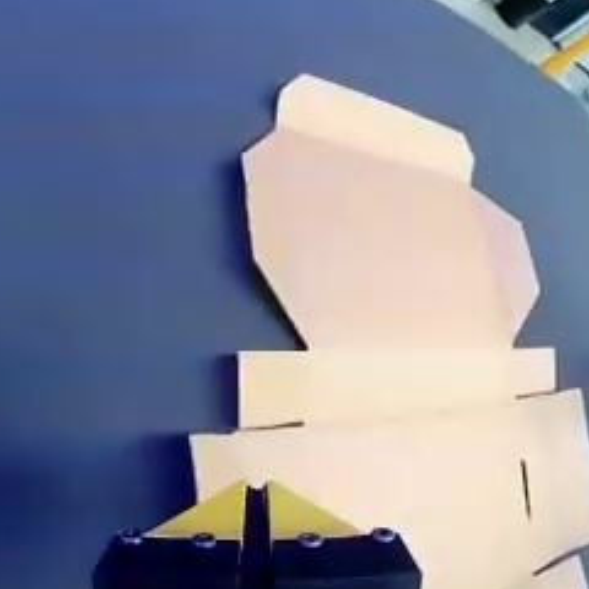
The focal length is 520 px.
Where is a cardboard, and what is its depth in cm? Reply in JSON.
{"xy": [349, 384], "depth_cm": 27.2}
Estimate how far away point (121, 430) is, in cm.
20.9
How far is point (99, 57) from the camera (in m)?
0.260
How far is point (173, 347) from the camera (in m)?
0.232
